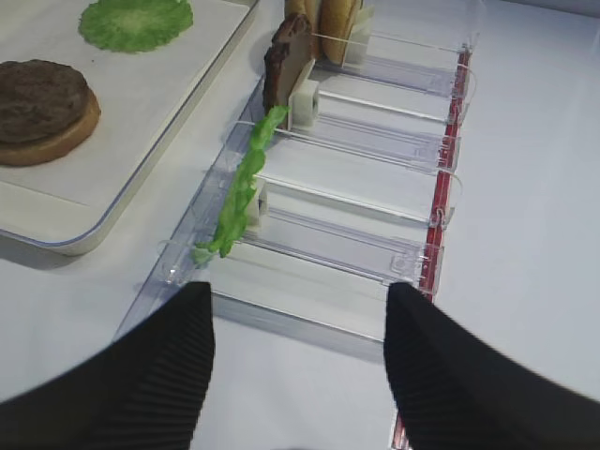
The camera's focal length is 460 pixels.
By how much should the gripper move forward to bring its tips level with the patty located at x=42, y=93, in m? Leave out the unit.
0.274

Looking at the image, how far left or right of the fingertips is the patty located at x=42, y=93, in m?
0.205 to the left

